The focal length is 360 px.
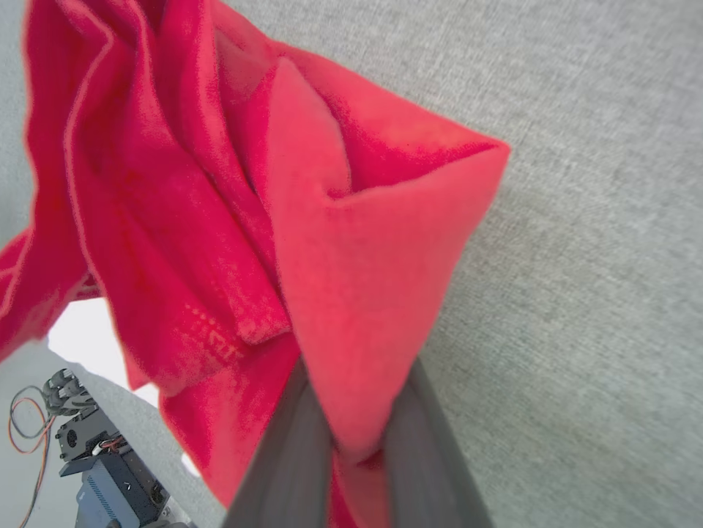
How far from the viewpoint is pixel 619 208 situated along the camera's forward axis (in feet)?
0.334

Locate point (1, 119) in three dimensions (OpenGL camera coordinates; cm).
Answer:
(-27.1, 11.2, -25.9)

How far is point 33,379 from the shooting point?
2.922ft

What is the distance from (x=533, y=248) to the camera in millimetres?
110

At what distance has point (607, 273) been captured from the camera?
10.2 centimetres

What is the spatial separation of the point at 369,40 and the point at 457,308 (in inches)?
4.09

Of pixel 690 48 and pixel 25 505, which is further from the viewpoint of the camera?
pixel 25 505

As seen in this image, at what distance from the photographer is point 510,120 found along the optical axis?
114 mm

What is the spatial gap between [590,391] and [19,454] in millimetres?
1307

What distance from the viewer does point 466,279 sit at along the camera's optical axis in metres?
0.117

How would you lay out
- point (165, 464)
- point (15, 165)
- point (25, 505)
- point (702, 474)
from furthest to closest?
point (25, 505), point (15, 165), point (165, 464), point (702, 474)

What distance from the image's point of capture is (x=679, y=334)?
0.095 meters

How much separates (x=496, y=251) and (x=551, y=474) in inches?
2.70

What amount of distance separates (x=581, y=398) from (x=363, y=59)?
0.135m

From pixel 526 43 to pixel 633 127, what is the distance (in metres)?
0.042

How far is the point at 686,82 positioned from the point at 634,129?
0.018 metres

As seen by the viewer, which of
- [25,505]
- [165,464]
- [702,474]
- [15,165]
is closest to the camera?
[702,474]

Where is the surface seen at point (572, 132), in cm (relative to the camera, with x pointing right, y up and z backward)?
(6.6, 3.9, -10.7)

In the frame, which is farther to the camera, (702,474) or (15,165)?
(15,165)

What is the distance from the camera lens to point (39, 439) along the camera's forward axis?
0.844m

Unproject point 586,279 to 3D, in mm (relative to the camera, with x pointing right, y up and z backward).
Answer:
(67, -4, -104)

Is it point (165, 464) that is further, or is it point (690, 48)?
point (165, 464)

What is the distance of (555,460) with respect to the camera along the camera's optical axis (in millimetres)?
106
